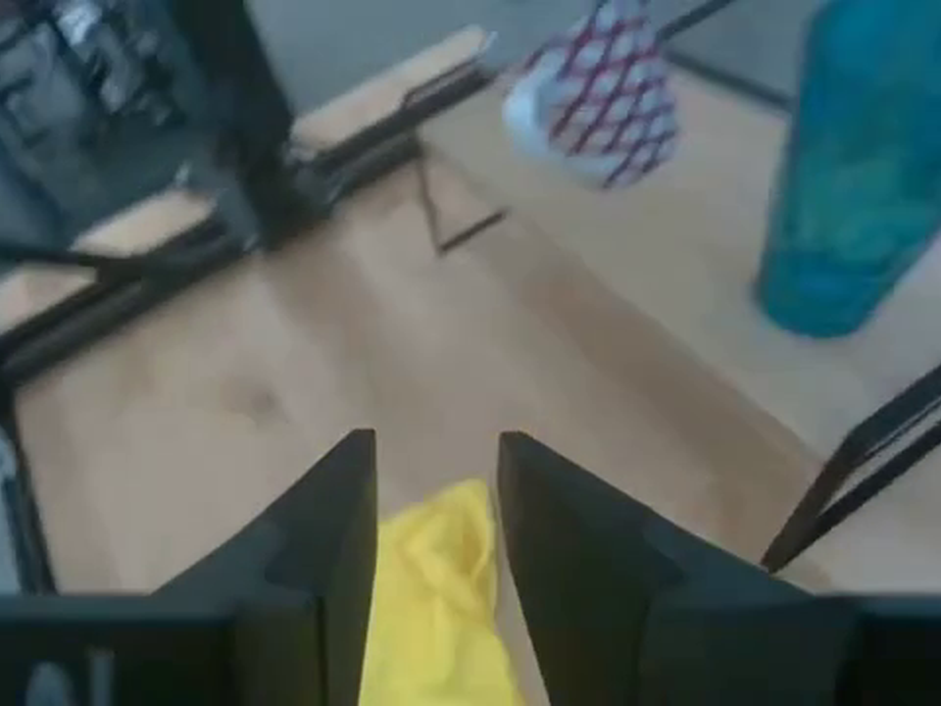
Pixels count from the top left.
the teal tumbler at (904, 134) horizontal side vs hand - Right
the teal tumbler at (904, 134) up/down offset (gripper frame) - 4.8 centimeters up
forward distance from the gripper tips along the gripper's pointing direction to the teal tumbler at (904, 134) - 16.8 centimeters
